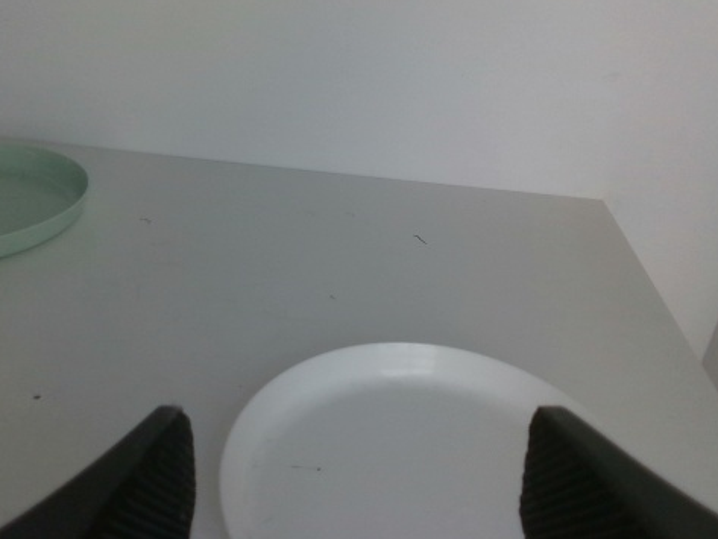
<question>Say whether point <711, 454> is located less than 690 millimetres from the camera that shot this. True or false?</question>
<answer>True</answer>
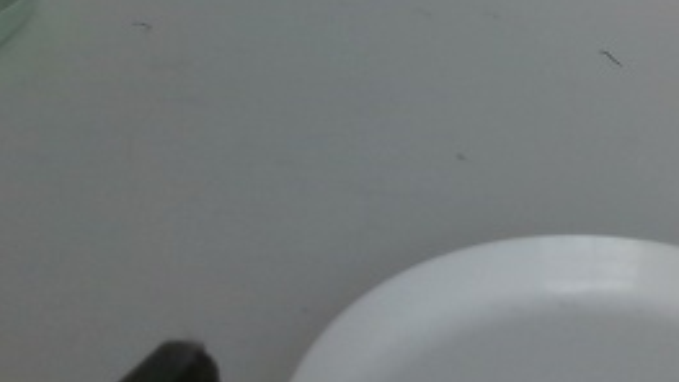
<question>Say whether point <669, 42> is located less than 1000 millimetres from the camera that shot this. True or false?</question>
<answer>True</answer>
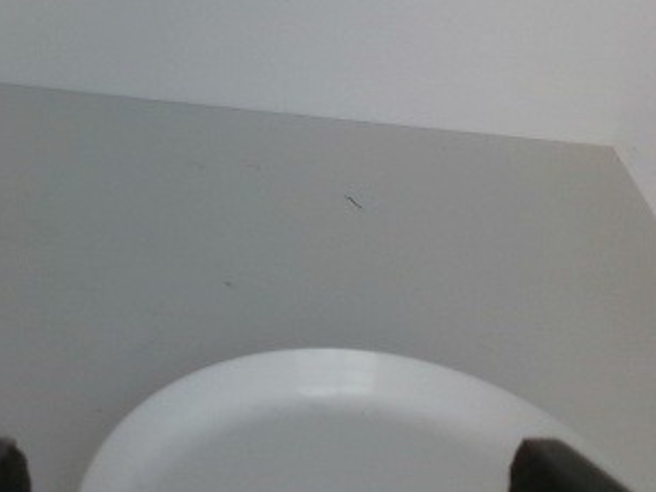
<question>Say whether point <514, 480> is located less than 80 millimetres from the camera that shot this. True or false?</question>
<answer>False</answer>
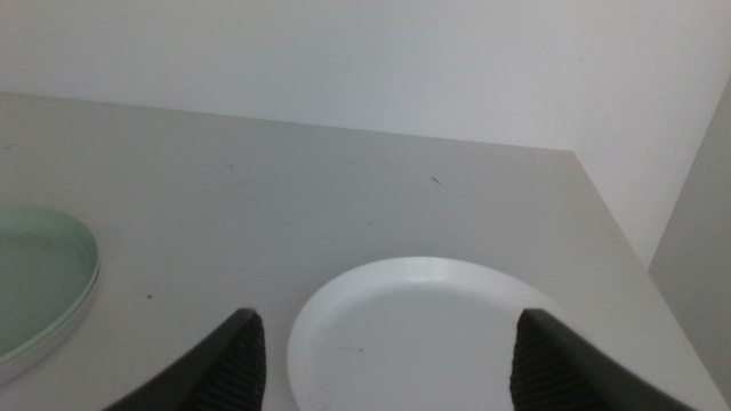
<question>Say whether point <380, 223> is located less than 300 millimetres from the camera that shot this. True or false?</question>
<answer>False</answer>
